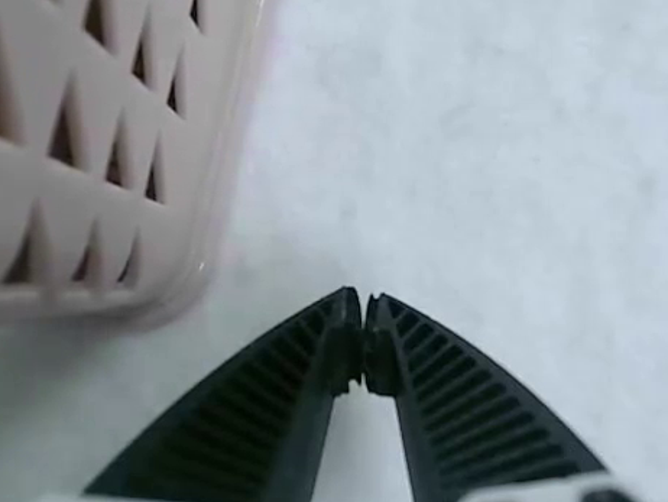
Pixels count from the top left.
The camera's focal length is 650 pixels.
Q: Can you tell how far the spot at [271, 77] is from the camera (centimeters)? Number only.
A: 14.5
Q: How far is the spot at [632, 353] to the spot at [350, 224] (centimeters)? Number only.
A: 6.7
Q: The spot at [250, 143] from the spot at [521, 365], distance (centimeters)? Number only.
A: 7.6
